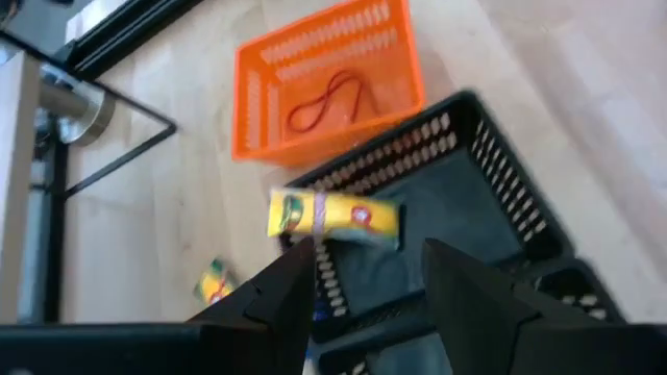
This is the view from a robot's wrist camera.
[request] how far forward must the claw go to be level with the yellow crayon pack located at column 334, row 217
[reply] 11 cm
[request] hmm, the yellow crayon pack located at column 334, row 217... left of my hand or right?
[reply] Left
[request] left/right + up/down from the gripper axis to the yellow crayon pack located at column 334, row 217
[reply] Left: 1 cm, down: 4 cm
